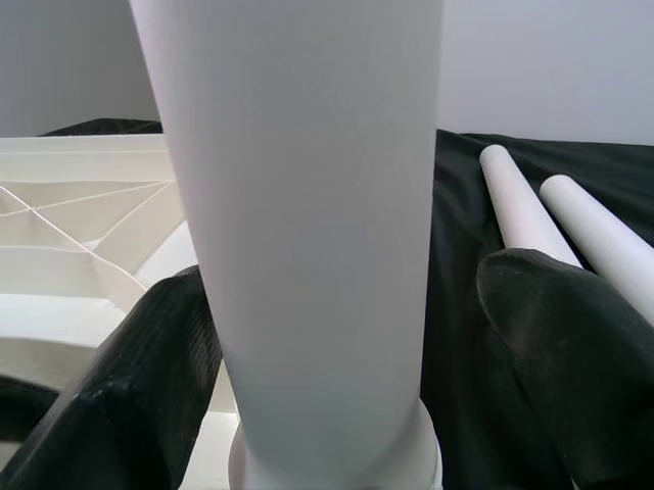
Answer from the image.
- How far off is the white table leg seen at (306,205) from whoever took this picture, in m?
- 0.055 m
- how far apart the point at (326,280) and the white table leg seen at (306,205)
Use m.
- 0.011 m
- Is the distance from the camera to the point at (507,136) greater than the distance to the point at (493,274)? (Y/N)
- Y
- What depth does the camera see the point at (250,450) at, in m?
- 0.083 m
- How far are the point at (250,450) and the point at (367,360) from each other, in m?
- 0.037 m
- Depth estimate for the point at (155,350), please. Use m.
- 0.063 m
